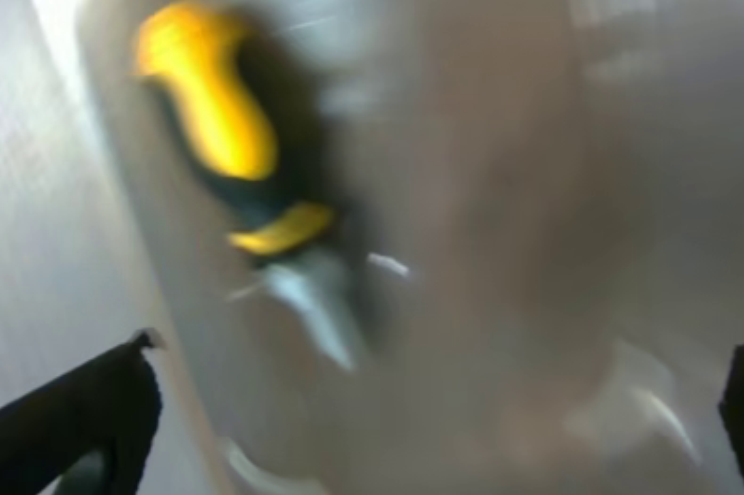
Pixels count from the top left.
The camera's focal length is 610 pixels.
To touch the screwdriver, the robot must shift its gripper 51 mm to the left, 16 mm up and 74 mm forward.
